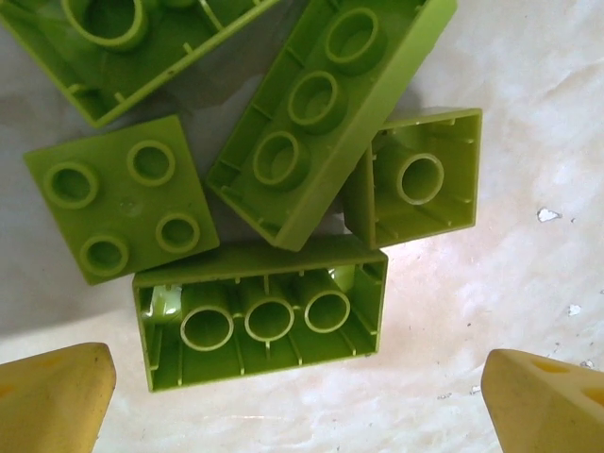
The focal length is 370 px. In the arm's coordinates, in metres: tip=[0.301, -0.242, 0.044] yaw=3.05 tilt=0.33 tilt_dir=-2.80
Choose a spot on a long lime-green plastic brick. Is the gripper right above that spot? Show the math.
Long lime-green plastic brick: at (238, 310)
Going straight down, the gripper lands at: (288, 342)
Offset right in the picture ~ -0.013 m
Offset up in the picture ~ 0.011 m
Picture right, in the arm's axes = (cos(yaw), sin(yaw)) = (cos(3.05), sin(3.05)) = (-0.996, 0.091)
Picture up, in the arm's axes = (-sin(yaw), cos(yaw)) = (-0.091, -0.996)
Move = offset right * picture right + offset up * picture up = -0.013 * (-0.996, 0.091) + 0.011 * (-0.091, -0.996) = (0.012, -0.012) m
New position = tip + move = (0.301, -0.242) + (0.012, -0.012) = (0.313, -0.254) m
Distance to move = sqrt(0.012**2 + (-0.012)**2) = 0.017 m
Lined up (within 0.02 m)? 0.017 < 0.02, so yes
